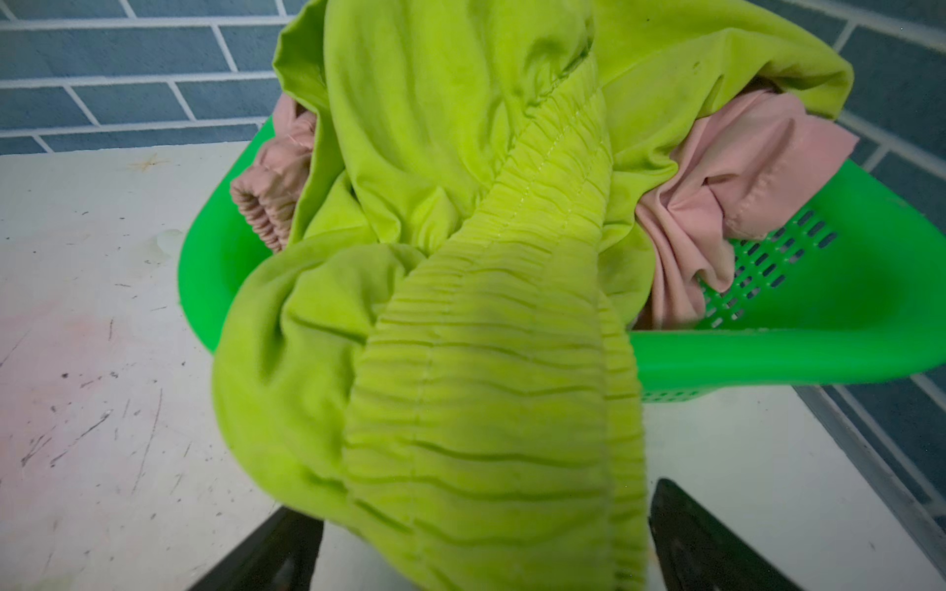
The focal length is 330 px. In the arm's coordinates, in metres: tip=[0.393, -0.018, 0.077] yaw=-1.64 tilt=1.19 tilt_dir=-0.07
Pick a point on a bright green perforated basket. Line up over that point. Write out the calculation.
Bright green perforated basket: pixel (832, 311)
Going straight down, the gripper lands at: (475, 538)
Error right in the picture: about 0.147 m
Error up in the picture: about 0.063 m
Picture right, in the arm's axes = (cos(yaw), sin(yaw)) = (cos(-1.64), sin(-1.64)) = (-0.069, -0.998)
Picture up, in the arm's axes = (-sin(yaw), cos(yaw)) = (0.998, -0.069)
Move = error right * picture right + error up * picture up = 0.147 * (-0.069, -0.998) + 0.063 * (0.998, -0.069) = (0.053, -0.151) m
New position = tip + move = (0.393, -0.018) + (0.053, -0.151) = (0.446, -0.169) m
Distance to move = sqrt(0.053^2 + (-0.151)^2) = 0.160 m
Lined up already (within 0.02 m)? 0.160 >= 0.02, so no
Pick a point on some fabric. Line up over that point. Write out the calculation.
Fabric: pixel (757, 156)
Going straight down, the gripper lands at: (475, 538)
Error right in the picture: about 0.130 m
Error up in the picture: about 0.125 m
Picture right, in the arm's axes = (cos(yaw), sin(yaw)) = (cos(-1.64), sin(-1.64)) = (-0.069, -0.998)
Picture up, in the arm's axes = (-sin(yaw), cos(yaw)) = (0.998, -0.069)
Move = error right * picture right + error up * picture up = 0.130 * (-0.069, -0.998) + 0.125 * (0.998, -0.069) = (0.116, -0.138) m
New position = tip + move = (0.393, -0.018) + (0.116, -0.138) = (0.509, -0.156) m
Distance to move = sqrt(0.116^2 + (-0.138)^2) = 0.180 m
Lined up already (within 0.02 m)? 0.180 >= 0.02, so no
